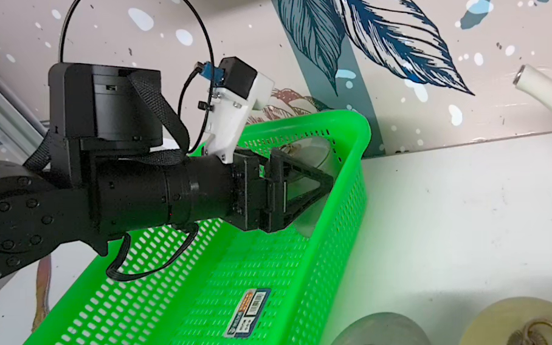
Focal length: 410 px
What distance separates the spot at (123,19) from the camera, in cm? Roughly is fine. 67 centimetres
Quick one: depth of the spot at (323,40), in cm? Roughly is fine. 55 centimetres
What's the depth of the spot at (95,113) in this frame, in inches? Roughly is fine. 14 inches
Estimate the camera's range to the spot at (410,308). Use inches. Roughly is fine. 14 inches
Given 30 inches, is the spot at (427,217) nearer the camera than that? yes
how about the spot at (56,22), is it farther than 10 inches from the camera yes
